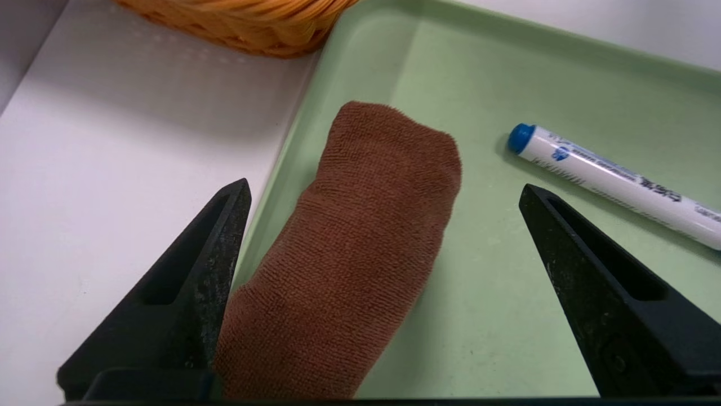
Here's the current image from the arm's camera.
the point at <556, 235> or the point at <388, 371> farther away	point at <388, 371>
camera proximity the point at <366, 309> vs the point at <504, 367>	point at <366, 309>
distance from camera to the point at <655, 313> (inches)	2.8
the point at <556, 235> to the point at <388, 371> dist (inches)	4.2
estimated depth of the point at <423, 294> (inches)	7.0
